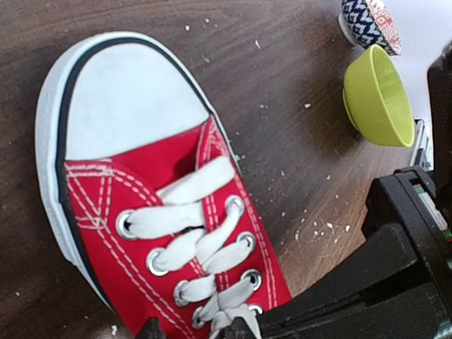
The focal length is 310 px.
In camera-relative terms, what left/right, up/down and forward/back movement carries the green bowl near (x=375, y=96) to the position of the red sneaker near (x=152, y=212)? Left 17.9 cm / down 8.3 cm / back 13.8 cm.
Toward the red sneaker: must the patterned bowl near (x=367, y=23) shift left or right in the frame? Left.
The red sneaker doesn't move, so does the patterned bowl near (x=367, y=23) have to travel farther from the camera or closer to the camera to get to it? Closer.
Answer down or up: on screen, which way is the patterned bowl near (x=367, y=23) from the red sneaker? Up.
